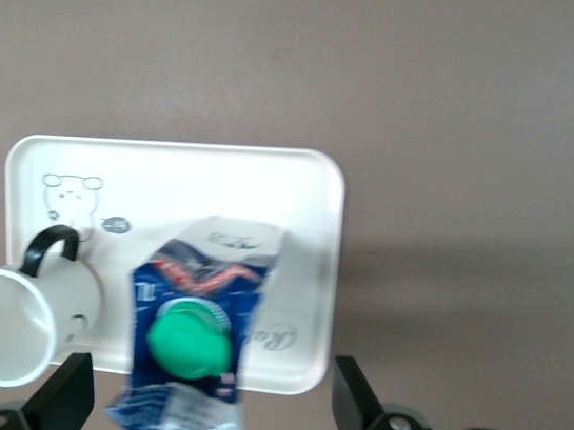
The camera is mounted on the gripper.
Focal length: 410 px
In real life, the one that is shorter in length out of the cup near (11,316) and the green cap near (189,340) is the green cap.
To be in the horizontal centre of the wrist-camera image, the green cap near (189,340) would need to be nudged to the right.
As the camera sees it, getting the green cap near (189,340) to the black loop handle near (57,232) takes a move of 5.2 in left, 1.6 in up and 6.4 in forward.
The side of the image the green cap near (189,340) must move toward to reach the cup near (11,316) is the left.
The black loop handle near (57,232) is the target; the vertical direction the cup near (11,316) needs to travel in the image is up.
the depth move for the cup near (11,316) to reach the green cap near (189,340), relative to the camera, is closer
